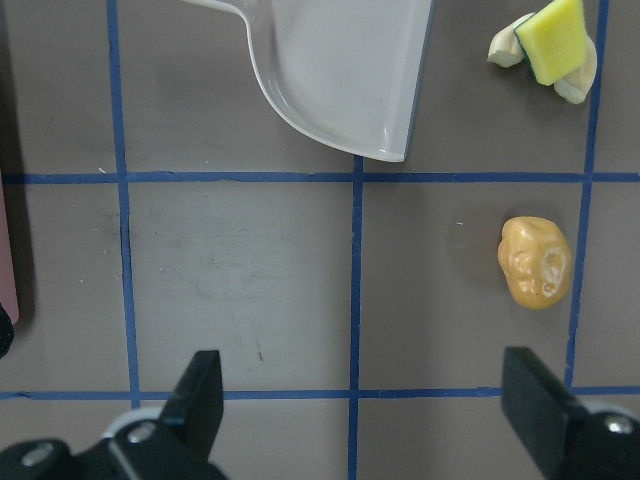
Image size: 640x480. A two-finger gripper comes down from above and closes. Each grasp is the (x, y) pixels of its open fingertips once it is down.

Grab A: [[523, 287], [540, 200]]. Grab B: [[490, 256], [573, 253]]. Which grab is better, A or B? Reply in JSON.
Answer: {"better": "B", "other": "finger_hits_object"}

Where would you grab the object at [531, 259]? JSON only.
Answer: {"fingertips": [[487, 266], [575, 258]]}

